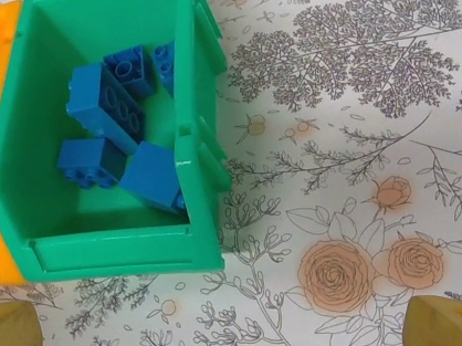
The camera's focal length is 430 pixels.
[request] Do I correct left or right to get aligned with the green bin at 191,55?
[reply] left
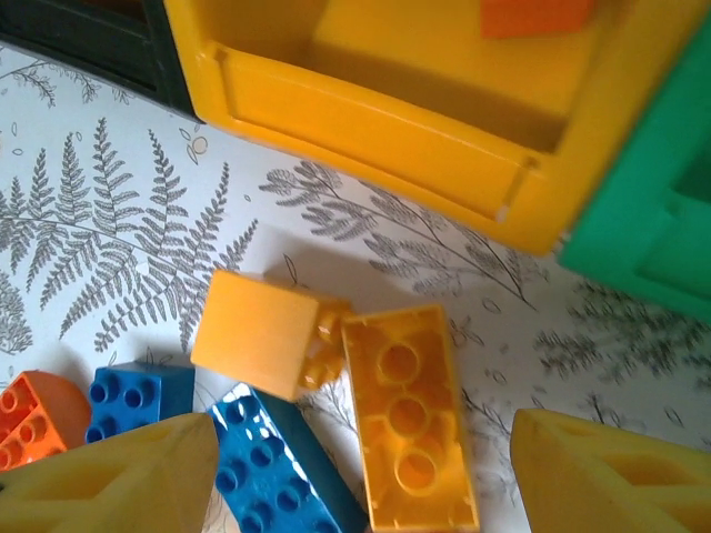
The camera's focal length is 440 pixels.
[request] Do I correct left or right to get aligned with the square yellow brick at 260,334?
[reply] left
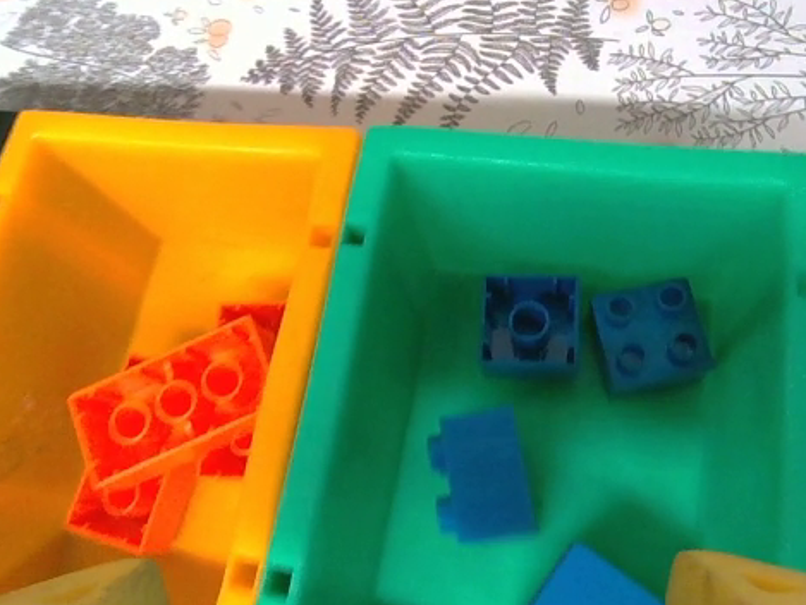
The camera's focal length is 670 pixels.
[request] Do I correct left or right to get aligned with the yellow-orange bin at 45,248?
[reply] left
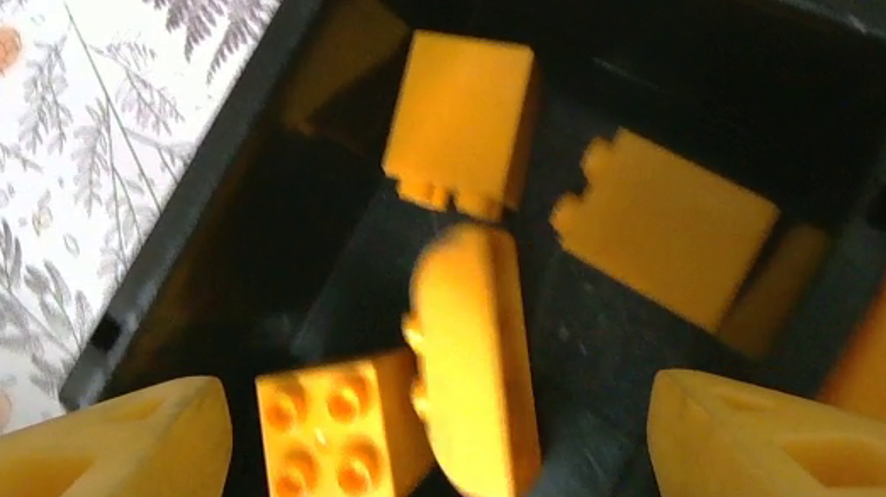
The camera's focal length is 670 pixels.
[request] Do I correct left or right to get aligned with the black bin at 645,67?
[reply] right
